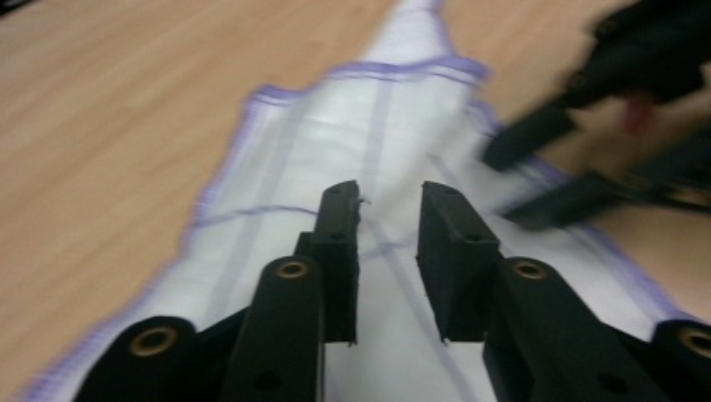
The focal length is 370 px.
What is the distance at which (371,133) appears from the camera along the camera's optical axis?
0.648 feet

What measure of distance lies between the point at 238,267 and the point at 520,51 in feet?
0.696

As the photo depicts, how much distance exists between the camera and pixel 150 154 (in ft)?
0.680

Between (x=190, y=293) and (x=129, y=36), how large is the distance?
0.741ft

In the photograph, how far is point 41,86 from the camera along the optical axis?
25.0cm

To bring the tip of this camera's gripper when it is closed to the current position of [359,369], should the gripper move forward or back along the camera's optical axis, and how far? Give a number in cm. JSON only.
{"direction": "forward", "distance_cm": 2.8}

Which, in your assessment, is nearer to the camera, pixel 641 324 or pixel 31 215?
pixel 641 324

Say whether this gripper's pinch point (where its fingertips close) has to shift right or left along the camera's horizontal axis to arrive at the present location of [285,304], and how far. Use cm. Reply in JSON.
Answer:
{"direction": "left", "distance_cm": 2.2}

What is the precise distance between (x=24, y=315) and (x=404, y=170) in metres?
0.187

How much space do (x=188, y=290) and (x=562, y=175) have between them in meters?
0.184

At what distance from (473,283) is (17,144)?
0.910 feet

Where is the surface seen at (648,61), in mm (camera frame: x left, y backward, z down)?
(-109, -134, -52)

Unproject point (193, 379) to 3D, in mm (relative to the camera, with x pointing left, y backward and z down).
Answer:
(25, -57, 28)

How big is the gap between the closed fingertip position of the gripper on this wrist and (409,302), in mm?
58

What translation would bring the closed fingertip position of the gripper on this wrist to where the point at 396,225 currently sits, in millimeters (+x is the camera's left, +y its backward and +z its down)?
(-9, -59, 9)

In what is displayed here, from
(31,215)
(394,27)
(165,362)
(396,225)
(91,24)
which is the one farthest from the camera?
(91,24)

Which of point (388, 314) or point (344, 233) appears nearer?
point (344, 233)

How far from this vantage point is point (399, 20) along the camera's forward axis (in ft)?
0.835

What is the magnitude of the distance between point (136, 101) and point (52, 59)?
0.097 m

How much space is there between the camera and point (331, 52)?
24.3 cm

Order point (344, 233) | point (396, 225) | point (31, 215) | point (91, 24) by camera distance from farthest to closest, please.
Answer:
point (91, 24)
point (31, 215)
point (396, 225)
point (344, 233)

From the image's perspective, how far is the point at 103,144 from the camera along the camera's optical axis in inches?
8.45

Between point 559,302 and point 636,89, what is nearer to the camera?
point 559,302

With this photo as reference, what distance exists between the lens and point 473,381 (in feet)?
0.440

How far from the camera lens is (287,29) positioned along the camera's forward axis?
26.2 cm

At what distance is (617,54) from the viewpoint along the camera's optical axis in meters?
0.139

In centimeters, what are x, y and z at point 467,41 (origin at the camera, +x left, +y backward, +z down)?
(-7.4, -24.0, -10.6)
